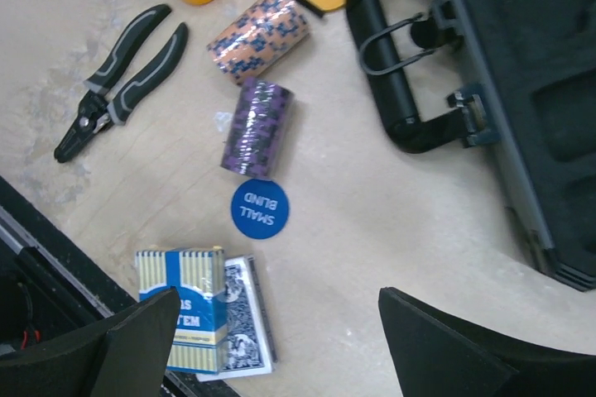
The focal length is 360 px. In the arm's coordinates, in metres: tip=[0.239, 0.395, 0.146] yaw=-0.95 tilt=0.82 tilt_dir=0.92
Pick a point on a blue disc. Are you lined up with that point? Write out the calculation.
Blue disc: at (259, 207)
Spot straight below the gripper: (332, 256)
Offset right in the picture: about -0.056 m
Offset up in the picture: about 0.038 m
Picture right, in the arm's axes = (cos(yaw), sin(yaw)) = (cos(-0.95), sin(-0.95)) = (0.582, -0.813)
Picture up, in the arm's axes = (-sin(yaw), cos(yaw)) = (0.813, 0.582)
Move = offset right * picture right + offset up * picture up = -0.056 * (0.582, -0.813) + 0.038 * (0.813, 0.582) = (-0.002, 0.068) m
Goal = tip + move = (0.239, 0.395) + (-0.002, 0.068) = (0.237, 0.463) m
Length of the move = sqrt((-0.002)^2 + 0.068^2) = 0.068 m
Lined up (within 0.02 m)? 0.068 >= 0.02, so no
